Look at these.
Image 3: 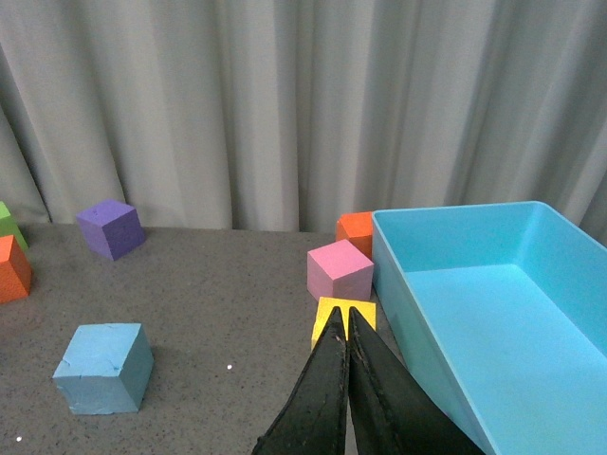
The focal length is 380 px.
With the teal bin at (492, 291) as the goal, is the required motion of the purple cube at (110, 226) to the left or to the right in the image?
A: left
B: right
B

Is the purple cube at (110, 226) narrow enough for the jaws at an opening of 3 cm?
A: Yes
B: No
B

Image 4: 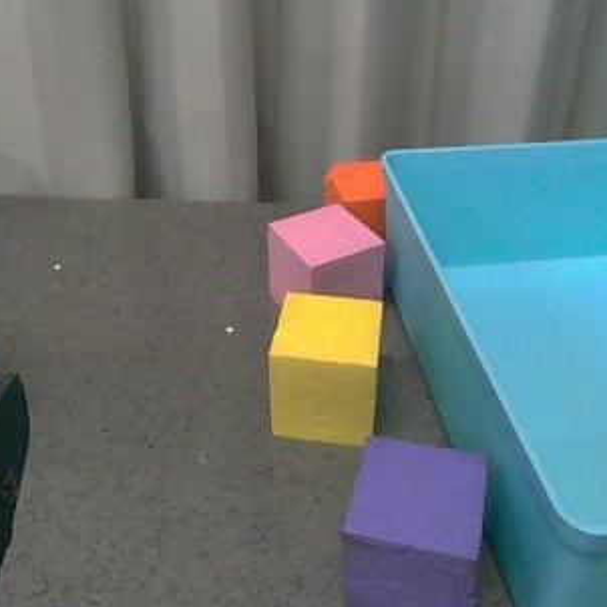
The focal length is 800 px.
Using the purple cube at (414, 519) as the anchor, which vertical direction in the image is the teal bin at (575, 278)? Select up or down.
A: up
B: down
A

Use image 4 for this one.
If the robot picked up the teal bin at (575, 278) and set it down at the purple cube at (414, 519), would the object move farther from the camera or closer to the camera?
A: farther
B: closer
B

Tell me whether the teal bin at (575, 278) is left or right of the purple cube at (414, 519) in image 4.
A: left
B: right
B

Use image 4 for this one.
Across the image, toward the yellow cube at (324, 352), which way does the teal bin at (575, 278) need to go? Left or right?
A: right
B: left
B

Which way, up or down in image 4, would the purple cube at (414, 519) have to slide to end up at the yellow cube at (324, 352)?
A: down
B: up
B

